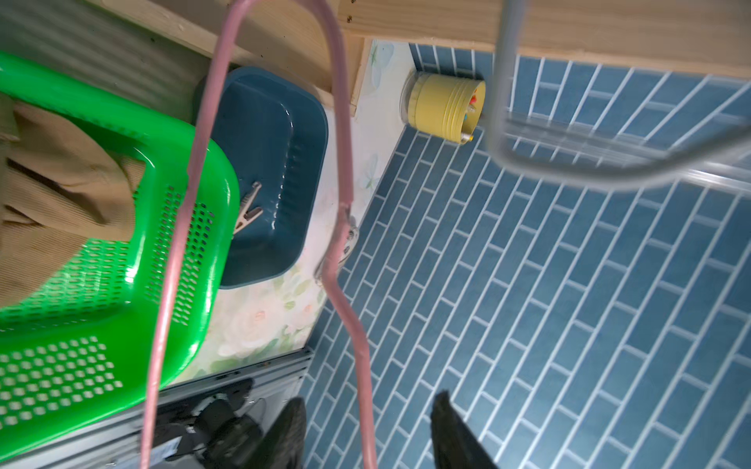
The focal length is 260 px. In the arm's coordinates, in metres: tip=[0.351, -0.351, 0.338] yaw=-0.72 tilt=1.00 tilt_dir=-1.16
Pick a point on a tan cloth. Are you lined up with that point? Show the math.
Tan cloth: at (69, 189)
Where the gripper would land if it went straight down: (72, 159)
Offset right in the image ~ -0.015 m
Offset up in the image ~ -0.018 m
Image right, in the arm's axes = (cos(yaw), sin(yaw)) = (cos(-0.72), sin(-0.72)) = (0.752, -0.659)
Image up, in the arm's axes = (-sin(yaw), cos(yaw)) = (0.659, 0.752)
Move = offset right * image right + offset up * image up = -0.015 * (0.752, -0.659) + (-0.018) * (0.659, 0.752) = (-0.023, -0.004) m
Goal = tip + move = (0.351, -0.351) + (-0.023, -0.004) = (0.328, -0.355) m
Length of the move = sqrt((-0.023)**2 + (-0.004)**2) = 0.023 m
Lined up (within 0.02 m)? 0.023 >= 0.02, so no
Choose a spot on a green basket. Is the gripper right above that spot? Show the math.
Green basket: at (76, 334)
Where the gripper would land if it went straight down: (72, 159)
Offset right in the image ~ -0.097 m
Offset up in the image ~ -0.157 m
Image right, in the arm's axes = (cos(yaw), sin(yaw)) = (cos(-0.72), sin(-0.72)) = (0.752, -0.659)
Image up, in the arm's axes = (-sin(yaw), cos(yaw)) = (0.659, 0.752)
Move = offset right * image right + offset up * image up = -0.097 * (0.752, -0.659) + (-0.157) * (0.659, 0.752) = (-0.176, -0.054) m
Goal = tip + move = (0.351, -0.351) + (-0.176, -0.054) = (0.175, -0.405) m
Length of the move = sqrt((-0.176)**2 + (-0.054)**2) = 0.184 m
Lined up (within 0.02 m)? 0.184 >= 0.02, so no
